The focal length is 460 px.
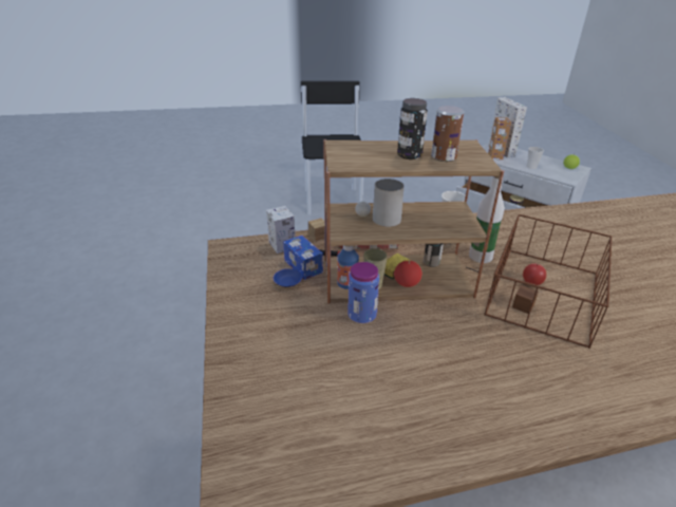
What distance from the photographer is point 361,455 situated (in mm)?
918

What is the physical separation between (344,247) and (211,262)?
0.46 m

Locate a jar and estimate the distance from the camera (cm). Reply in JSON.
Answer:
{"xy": [412, 128], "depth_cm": 110.0}

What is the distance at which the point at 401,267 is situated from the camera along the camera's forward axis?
4.288 feet

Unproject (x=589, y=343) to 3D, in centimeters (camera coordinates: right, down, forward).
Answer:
(64.7, 23.2, 116.1)

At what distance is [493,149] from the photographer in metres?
2.52

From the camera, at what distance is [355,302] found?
119.6 centimetres

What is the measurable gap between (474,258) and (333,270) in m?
0.46

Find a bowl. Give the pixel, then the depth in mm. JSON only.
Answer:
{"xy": [287, 277], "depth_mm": 1396}

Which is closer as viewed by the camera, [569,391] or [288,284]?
[569,391]

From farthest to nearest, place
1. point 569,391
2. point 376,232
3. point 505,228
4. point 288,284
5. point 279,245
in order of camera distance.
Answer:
point 505,228, point 279,245, point 288,284, point 376,232, point 569,391

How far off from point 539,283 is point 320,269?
0.65 meters

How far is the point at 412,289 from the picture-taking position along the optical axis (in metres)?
1.33

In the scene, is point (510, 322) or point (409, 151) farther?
point (510, 322)

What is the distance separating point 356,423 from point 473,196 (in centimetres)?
186.1

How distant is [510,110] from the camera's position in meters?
2.48

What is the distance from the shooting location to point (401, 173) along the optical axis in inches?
43.09

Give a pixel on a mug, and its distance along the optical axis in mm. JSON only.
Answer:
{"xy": [388, 202], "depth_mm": 1213}

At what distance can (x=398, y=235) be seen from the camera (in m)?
1.22

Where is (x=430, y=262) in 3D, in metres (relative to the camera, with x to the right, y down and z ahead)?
(0.283, 0.027, 1.413)
